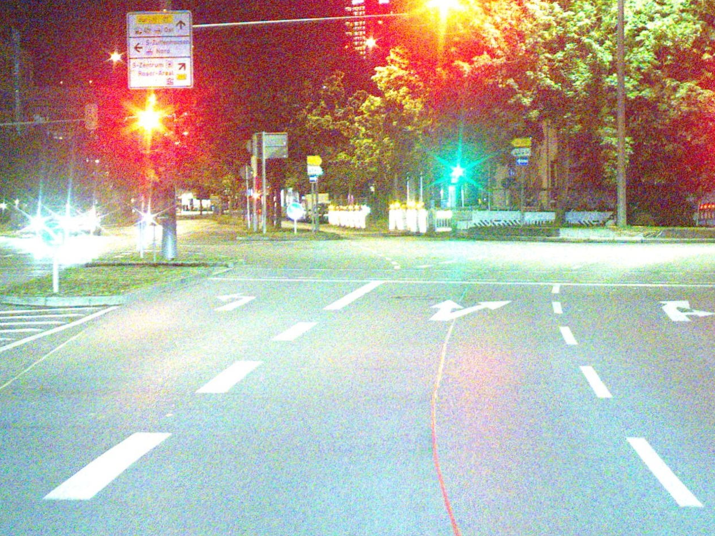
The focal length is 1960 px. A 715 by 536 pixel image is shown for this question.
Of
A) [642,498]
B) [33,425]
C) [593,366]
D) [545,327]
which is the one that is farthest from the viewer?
[545,327]

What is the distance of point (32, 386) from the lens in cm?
1642

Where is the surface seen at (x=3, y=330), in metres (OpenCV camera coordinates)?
(-4.13, 0.72, 22.78)

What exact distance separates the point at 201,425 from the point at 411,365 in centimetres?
512

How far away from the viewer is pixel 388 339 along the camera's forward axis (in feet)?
73.0

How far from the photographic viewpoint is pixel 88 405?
14.9 metres

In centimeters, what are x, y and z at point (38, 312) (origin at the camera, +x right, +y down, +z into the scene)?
(-428, 59, 2618)

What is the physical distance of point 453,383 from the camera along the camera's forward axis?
17.2 metres

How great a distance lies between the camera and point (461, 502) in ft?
33.9

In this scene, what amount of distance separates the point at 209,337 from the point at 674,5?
54.5 metres

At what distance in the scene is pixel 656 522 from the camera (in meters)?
9.74

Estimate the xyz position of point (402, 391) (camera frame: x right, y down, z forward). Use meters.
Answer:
(0.38, 1.02, 16.32)

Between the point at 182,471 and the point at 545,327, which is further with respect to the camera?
the point at 545,327

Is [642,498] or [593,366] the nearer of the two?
[642,498]

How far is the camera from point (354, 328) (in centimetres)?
2372

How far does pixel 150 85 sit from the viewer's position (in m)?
44.8

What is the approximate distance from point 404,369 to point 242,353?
2.24 metres

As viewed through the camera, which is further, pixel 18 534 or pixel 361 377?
pixel 361 377

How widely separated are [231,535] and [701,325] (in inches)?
657

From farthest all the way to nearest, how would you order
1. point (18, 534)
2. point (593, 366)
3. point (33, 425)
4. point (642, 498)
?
point (593, 366)
point (33, 425)
point (642, 498)
point (18, 534)

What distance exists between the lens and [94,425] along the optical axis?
13.8 metres

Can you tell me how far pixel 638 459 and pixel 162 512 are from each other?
352 cm

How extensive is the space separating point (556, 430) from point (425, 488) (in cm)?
301
